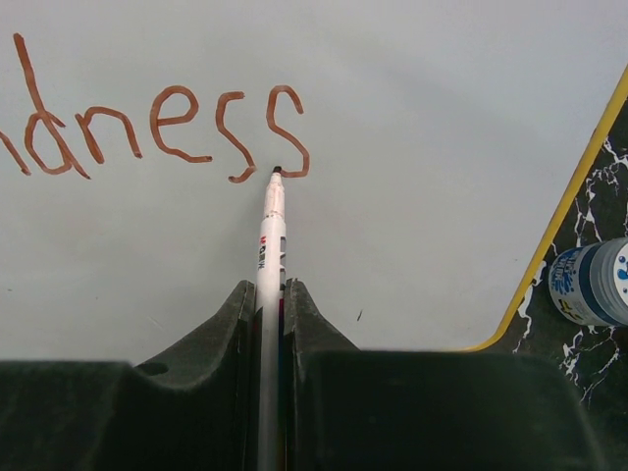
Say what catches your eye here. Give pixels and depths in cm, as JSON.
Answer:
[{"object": "marker", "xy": [273, 235], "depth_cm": 15.6}]

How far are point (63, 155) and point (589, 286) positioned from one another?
1.114ft

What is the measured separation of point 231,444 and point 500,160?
17.7cm

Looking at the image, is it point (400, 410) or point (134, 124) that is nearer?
point (400, 410)

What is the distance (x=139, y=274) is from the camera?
0.225 metres

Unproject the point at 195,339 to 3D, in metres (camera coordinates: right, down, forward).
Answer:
(-0.026, 0.022, 0.091)

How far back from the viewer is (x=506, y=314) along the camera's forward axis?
28.3cm

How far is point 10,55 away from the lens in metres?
0.147

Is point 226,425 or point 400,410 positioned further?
point 226,425

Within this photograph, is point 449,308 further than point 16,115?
Yes

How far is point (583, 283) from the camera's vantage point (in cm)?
31.7

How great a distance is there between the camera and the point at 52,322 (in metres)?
0.244

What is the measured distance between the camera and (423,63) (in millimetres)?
167

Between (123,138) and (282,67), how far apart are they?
0.072m

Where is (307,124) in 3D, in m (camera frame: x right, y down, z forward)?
(-0.003, -0.046, 0.178)

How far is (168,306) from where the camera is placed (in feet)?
0.805

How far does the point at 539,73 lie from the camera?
0.573 ft

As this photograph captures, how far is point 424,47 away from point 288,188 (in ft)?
0.266
